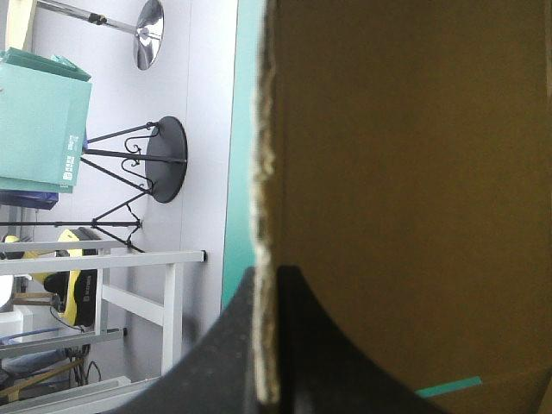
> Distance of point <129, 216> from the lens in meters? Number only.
2.40
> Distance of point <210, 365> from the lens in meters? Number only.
0.07
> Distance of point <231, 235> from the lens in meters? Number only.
0.50
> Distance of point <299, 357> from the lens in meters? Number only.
0.07
